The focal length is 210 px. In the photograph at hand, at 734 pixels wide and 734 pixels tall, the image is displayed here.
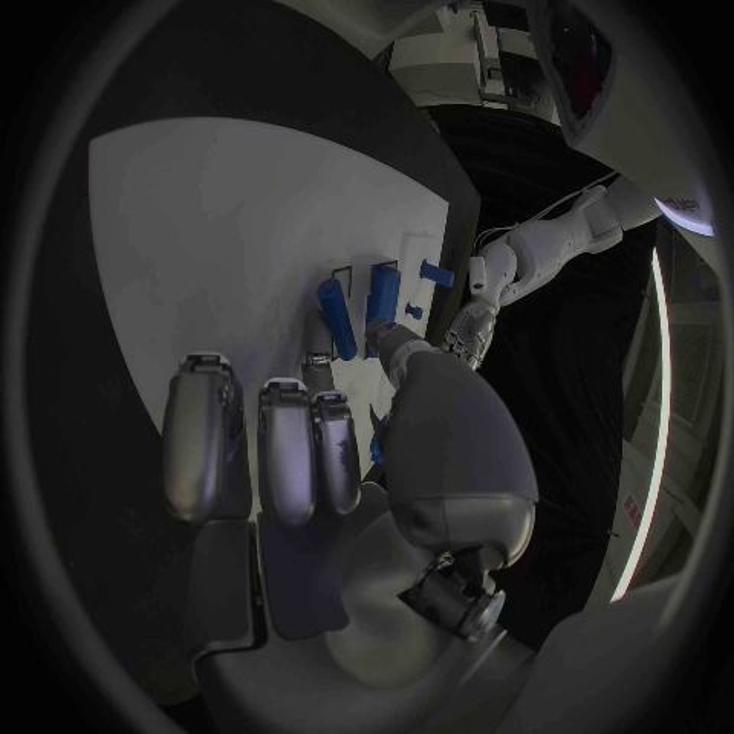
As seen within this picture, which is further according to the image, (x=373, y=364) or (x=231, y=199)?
(x=373, y=364)

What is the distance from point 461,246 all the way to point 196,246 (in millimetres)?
511

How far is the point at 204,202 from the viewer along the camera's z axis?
6.3cm

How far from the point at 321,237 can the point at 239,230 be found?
0.182ft

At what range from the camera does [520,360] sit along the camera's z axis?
30.35 inches

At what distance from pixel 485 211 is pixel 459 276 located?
814 millimetres

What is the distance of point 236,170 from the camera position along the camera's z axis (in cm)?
6.8

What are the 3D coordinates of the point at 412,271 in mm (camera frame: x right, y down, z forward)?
(61, -91, 233)

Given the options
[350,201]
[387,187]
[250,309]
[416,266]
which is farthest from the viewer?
[416,266]

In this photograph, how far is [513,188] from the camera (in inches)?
31.01

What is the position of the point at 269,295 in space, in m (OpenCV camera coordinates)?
(-0.052, -0.032, 0.108)

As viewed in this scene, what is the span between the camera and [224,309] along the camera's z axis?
0.089 m

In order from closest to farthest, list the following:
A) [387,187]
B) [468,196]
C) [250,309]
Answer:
1. [250,309]
2. [387,187]
3. [468,196]

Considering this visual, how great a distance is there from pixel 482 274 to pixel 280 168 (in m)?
0.382

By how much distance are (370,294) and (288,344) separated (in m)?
0.070

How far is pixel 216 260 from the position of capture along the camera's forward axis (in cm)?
7.7

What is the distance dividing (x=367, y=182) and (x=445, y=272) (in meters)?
0.141

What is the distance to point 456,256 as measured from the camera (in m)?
0.410

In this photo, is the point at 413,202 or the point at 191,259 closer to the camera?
the point at 191,259

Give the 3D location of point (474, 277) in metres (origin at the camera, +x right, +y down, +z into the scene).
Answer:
(0.218, -0.137, 0.349)

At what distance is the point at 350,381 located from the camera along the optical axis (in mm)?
211

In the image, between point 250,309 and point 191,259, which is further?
point 250,309

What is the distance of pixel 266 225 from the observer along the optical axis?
9.2 cm
